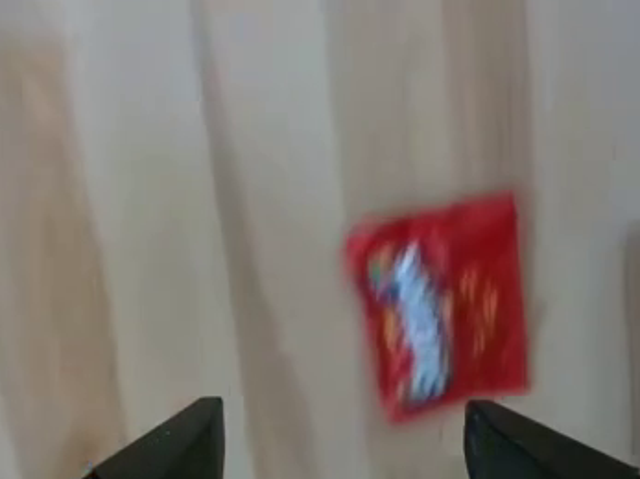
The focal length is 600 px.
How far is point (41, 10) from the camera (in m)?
0.196
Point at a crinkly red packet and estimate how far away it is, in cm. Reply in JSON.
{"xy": [432, 262], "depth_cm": 22.7}
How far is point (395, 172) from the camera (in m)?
0.227
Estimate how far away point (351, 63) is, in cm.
21.7
